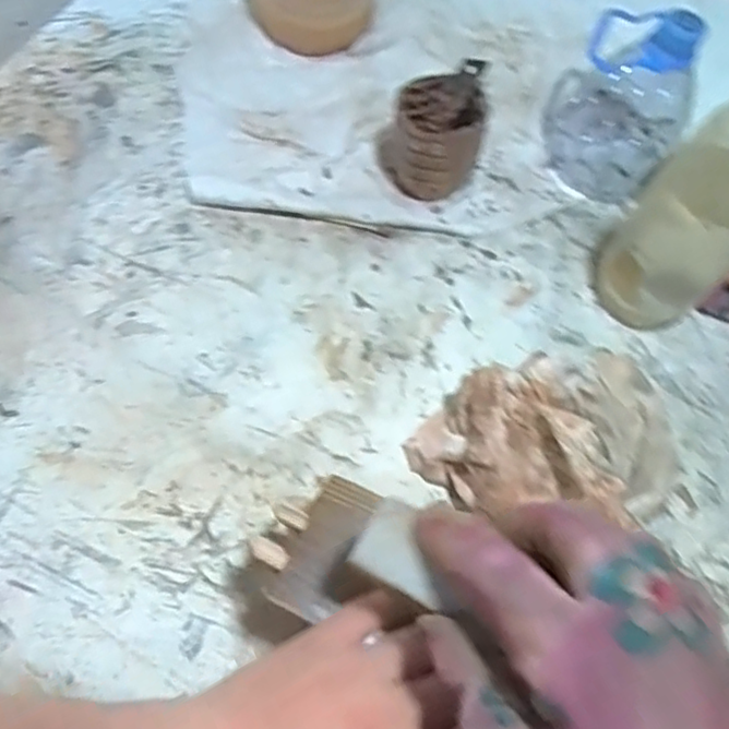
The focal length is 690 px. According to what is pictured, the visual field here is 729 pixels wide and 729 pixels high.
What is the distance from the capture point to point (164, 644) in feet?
1.281

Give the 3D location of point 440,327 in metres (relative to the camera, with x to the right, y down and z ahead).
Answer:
(0.055, -0.026, 0.502)

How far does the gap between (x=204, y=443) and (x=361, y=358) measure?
121 millimetres

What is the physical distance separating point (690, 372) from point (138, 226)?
42.2cm

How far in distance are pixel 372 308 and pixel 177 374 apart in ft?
0.477

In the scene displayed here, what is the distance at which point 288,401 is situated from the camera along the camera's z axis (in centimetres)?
46.7

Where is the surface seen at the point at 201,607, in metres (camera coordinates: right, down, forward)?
(-0.095, 0.141, 0.401)

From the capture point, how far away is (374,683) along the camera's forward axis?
0.843 ft

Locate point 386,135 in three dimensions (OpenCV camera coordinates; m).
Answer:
(0.018, -0.184, 0.556)

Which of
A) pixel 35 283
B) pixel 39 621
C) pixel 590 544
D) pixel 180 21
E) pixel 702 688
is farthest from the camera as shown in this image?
pixel 180 21

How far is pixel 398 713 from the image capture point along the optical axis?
0.828ft

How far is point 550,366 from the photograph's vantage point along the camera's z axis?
0.429 metres

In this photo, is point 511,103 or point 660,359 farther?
point 511,103

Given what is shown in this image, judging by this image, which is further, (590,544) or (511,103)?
(511,103)

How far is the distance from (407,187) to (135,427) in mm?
277

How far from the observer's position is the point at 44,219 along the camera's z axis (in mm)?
525

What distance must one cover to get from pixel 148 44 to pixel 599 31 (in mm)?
382

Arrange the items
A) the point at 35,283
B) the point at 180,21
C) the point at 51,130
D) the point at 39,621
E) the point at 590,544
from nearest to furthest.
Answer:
the point at 590,544 → the point at 39,621 → the point at 35,283 → the point at 51,130 → the point at 180,21

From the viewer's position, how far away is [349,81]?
57.9 cm

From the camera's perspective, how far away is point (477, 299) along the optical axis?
1.686ft

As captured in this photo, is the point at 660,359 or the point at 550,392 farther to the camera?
the point at 660,359

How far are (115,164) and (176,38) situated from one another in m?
0.151

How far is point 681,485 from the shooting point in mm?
457
